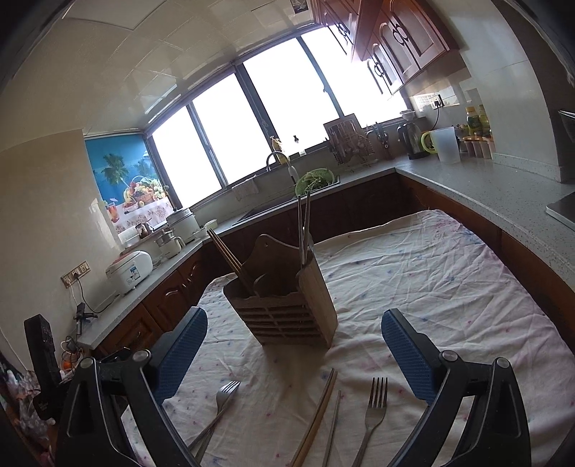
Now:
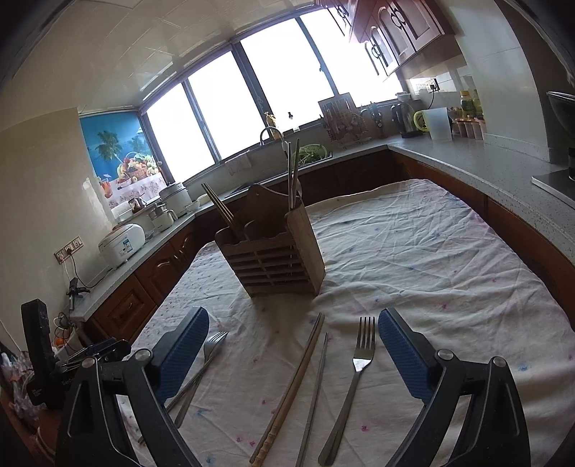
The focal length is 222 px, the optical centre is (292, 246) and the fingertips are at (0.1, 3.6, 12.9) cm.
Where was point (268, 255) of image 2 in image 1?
[279, 312]
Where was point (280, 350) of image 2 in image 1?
[293, 406]
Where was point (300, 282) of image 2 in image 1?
[313, 336]
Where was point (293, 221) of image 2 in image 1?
[305, 279]
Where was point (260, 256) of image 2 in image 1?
[271, 312]
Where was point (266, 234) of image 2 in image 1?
[277, 291]
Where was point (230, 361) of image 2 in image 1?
[243, 413]
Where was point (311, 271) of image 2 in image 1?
[323, 326]
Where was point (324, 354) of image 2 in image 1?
[336, 412]
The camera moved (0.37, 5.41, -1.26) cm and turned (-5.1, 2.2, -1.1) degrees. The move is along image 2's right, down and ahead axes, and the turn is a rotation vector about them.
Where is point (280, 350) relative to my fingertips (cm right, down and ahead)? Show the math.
Same point in image 1: (293, 406)
Lens distortion: too large to triangulate
Depth ~ 27.2 cm
Right of the camera ~ -1.5 cm
Down from the camera ~ 13.9 cm
Offset = (right, down, depth) - fingertips = (-1.5, 13.9, 27.2) - (0.1, 3.6, 12.9) = (-1.6, 10.3, 14.3) cm
If I closed now, would that point be between the fingertips? no
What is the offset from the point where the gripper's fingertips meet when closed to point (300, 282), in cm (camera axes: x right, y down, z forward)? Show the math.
Same point in image 1: (313, 336)
Lens distortion: too large to triangulate
Depth ~ 34.8 cm
Right of the camera ~ 1.4 cm
Down from the camera ~ 5.7 cm
Offset = (right, down, depth) - fingertips = (1.4, 5.7, 34.8) - (0.1, 3.6, 12.9) = (1.3, 2.1, 21.9) cm
If I closed now, would that point be between the fingertips? no
